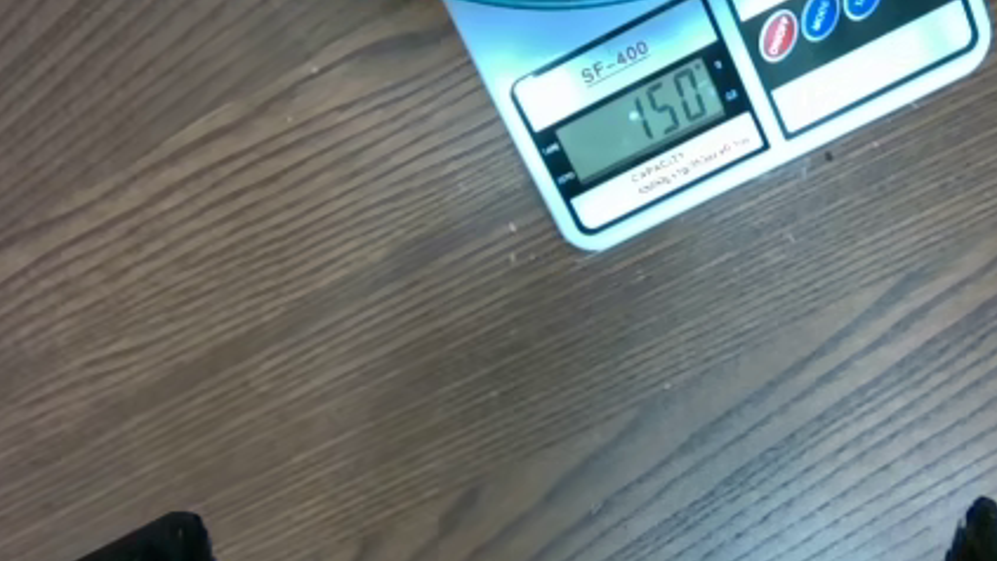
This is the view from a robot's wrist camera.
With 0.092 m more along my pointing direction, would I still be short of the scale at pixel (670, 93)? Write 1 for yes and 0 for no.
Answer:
1
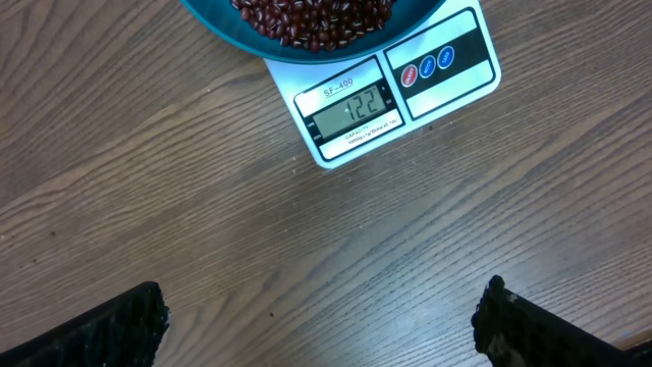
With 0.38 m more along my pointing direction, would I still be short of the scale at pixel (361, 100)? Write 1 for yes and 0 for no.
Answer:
0
